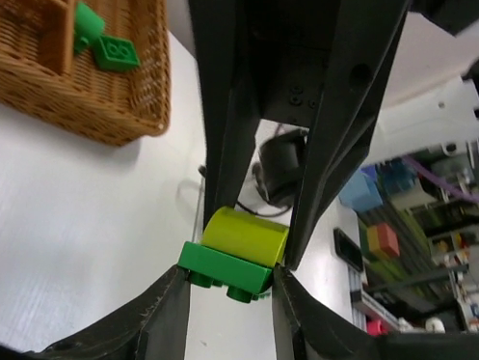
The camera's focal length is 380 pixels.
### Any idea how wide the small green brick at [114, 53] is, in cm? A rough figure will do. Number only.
5

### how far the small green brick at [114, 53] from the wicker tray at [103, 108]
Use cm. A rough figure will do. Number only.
12

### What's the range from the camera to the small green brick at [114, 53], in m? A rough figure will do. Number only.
0.44

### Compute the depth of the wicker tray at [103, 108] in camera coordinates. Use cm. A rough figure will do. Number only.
36

